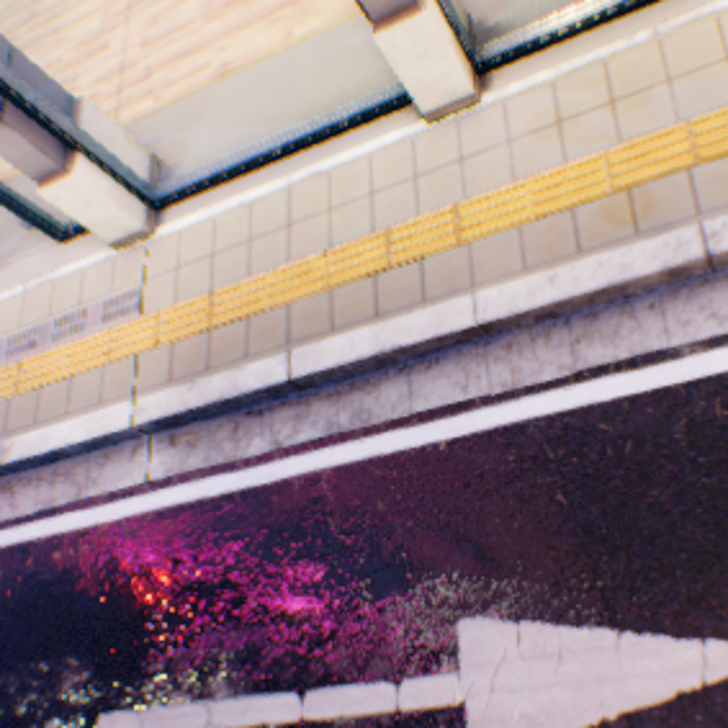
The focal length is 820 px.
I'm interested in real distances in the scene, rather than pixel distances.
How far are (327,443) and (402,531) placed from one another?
88 cm

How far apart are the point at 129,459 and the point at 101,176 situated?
7.14ft

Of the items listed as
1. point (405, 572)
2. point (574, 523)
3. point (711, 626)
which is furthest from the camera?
point (405, 572)

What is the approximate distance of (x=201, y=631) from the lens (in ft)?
17.8

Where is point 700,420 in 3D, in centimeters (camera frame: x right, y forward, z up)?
(184, 433, -32)

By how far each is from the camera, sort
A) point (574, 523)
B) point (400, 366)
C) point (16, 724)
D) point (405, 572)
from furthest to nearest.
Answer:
point (16, 724)
point (400, 366)
point (405, 572)
point (574, 523)

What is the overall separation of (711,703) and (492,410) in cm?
207

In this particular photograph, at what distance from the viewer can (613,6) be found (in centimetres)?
548

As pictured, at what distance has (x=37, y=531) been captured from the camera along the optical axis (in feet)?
21.7

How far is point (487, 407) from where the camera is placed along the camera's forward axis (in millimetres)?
5035

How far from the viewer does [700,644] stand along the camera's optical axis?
12.6 ft

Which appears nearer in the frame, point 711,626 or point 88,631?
point 711,626

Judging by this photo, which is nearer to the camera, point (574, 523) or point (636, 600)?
point (636, 600)

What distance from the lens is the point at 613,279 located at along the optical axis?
4.73 meters

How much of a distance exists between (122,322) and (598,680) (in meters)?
4.59

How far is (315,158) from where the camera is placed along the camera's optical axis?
6.45m

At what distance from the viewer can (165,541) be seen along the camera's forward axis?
5.90 metres

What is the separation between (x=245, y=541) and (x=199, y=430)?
1017 millimetres

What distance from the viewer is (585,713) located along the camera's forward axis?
398 centimetres

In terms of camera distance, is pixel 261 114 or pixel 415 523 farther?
pixel 261 114

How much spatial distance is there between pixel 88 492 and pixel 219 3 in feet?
14.9

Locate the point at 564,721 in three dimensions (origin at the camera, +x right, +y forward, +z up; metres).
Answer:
(1.05, 4.02, -1.86)

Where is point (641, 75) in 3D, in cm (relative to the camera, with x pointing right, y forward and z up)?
(175, 523, 176)
